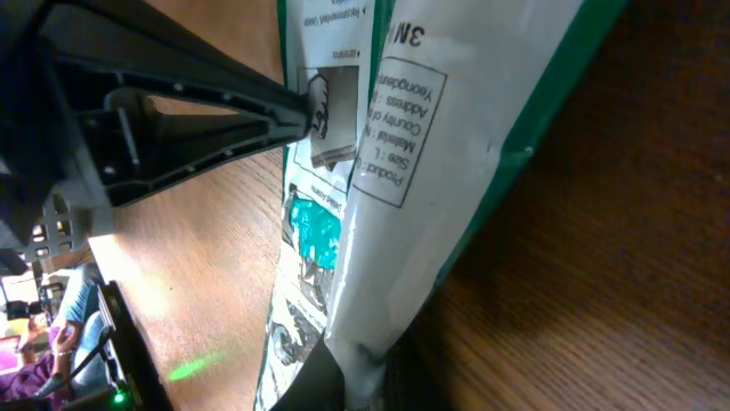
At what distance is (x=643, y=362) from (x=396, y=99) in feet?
0.258

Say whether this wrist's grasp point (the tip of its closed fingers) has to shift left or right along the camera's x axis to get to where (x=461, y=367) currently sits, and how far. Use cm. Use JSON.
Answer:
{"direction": "right", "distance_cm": 3.1}

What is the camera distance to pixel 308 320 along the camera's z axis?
15.2cm

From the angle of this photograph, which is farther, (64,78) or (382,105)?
(64,78)

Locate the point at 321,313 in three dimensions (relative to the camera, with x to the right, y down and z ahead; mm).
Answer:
(-16, 42, 145)

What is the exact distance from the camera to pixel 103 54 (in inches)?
3.91

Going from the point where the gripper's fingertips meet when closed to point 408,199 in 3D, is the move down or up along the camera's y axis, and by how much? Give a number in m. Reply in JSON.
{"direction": "up", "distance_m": 0.036}

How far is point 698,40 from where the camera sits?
6.8 cm

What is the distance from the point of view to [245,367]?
0.772 feet

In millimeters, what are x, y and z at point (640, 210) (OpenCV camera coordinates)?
(59, 1, 77)

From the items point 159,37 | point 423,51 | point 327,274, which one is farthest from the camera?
point 327,274

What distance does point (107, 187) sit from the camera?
12.6 cm

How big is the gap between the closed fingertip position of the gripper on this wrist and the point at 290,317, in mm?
73

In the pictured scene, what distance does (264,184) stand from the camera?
188 mm

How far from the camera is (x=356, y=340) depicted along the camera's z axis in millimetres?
75

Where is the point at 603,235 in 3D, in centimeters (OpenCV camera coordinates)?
(5.4, 0.7, 8.3)

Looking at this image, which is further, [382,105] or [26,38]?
[26,38]

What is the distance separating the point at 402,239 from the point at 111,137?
10.5 centimetres

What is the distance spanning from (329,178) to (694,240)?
0.317 ft

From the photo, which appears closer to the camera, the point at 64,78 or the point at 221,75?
the point at 64,78

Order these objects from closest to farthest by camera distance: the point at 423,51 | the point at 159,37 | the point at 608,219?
the point at 423,51
the point at 608,219
the point at 159,37

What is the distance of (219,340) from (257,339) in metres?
0.062

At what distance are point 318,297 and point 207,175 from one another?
14.1 centimetres

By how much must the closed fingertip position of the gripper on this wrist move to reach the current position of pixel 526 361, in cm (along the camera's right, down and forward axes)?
(4.5, 0.7, 0.5)

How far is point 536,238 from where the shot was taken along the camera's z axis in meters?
0.094

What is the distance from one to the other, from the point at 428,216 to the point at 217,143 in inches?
4.10

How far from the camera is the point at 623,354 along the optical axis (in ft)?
0.271
